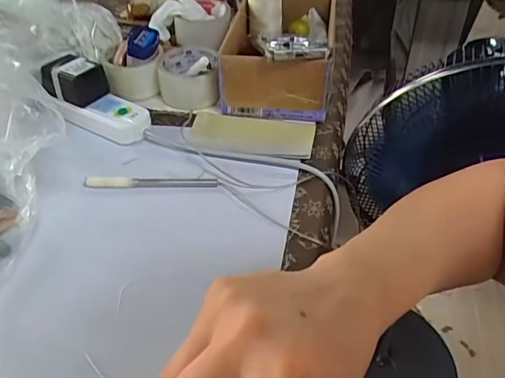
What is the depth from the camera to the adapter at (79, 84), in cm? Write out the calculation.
Edges: (41, 65), (108, 93)
Physical span across the line of sight ≈ 9.5 cm
Span in the image = √((108 - 41)² + (93 - 65)²) = 73 px
Focal length ≈ 470 px
Distance = focal length × physical span / span in the image = 470 × 9.5 / 73 = 61.2 cm
